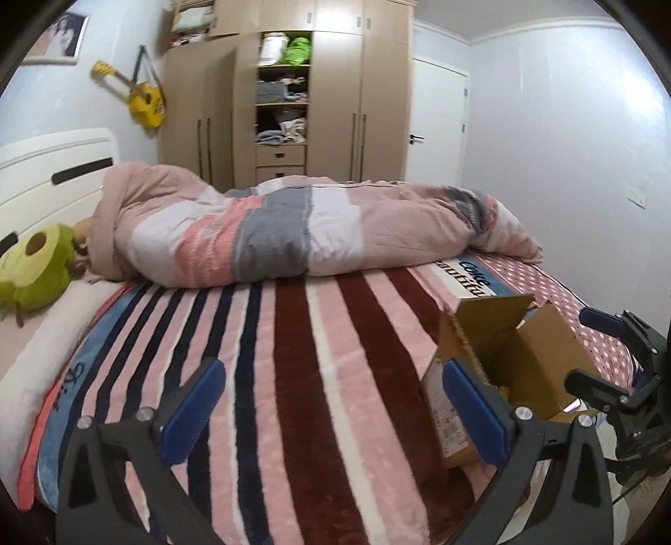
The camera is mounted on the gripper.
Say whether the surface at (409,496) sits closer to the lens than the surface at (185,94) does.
Yes.

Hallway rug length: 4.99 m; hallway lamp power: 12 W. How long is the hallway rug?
The hallway rug is 4.99 m long.

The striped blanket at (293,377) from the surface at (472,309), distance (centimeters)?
28.0

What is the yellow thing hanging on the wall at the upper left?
A small yellow guitar

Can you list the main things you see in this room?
Bed, bedding, plush toy, cardboard box, wardrobe, door, small guitar, framed picture

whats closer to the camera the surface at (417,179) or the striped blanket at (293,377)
striped blanket at (293,377)

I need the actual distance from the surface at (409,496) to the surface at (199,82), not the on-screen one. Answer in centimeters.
249.0

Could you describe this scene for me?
This is a bedroom with a large bed covered in striped bedding and a bunched-up duvet lying across it. An open cardboard box sits at the right, and a tall beige wardrobe with some open shelves stands at the back near a white door. Dark gripper fingers with blue pads reach in from the bottom of the view.

